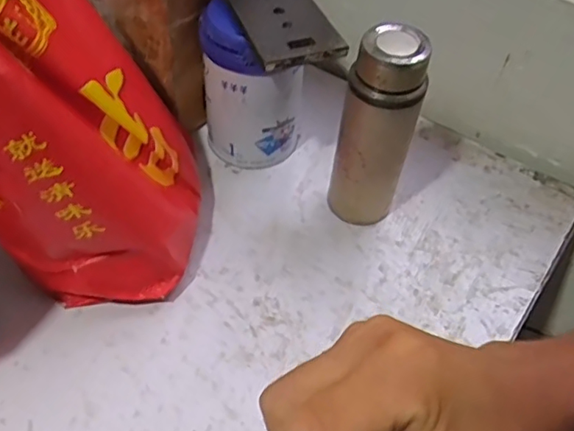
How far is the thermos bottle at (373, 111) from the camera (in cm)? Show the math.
Edge pixels: (405, 24), (345, 222)
Real size ≈ 23.2 cm
Apparent size = √((405 - 345)² + (222 - 24)²) = 207 px
Focal length ≈ 570 px
Distance = focal length · real size / apparent size = 570 · 23.2 / 207 = 63.9 cm
